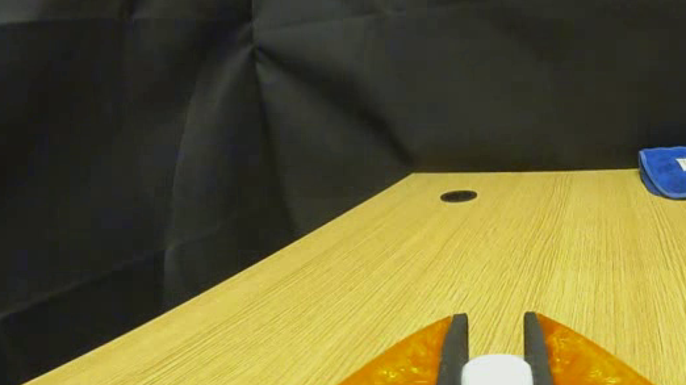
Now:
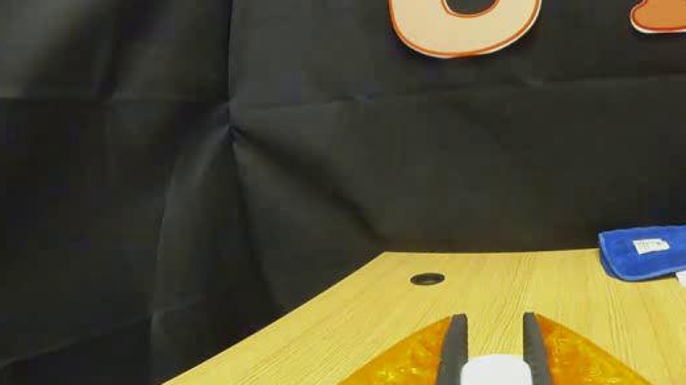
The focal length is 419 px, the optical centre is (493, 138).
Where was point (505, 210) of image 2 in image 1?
[542, 127]
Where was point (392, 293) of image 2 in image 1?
[420, 212]
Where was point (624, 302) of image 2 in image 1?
[672, 220]
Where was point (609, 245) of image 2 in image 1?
[651, 162]
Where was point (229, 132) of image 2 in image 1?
[252, 52]
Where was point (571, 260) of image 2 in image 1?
[610, 179]
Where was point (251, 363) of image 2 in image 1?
[262, 286]
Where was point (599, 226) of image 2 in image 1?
[641, 143]
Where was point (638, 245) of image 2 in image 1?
[682, 162]
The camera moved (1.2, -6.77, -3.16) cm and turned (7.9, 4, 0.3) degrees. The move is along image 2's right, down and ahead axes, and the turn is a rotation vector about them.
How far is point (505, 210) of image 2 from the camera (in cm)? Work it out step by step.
In image 1: (542, 127)
Lens distortion: too large to triangulate
Depth ~ 71.6 cm
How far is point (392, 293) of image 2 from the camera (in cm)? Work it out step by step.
In image 1: (420, 212)
Lens distortion: too large to triangulate
Depth ~ 56.8 cm
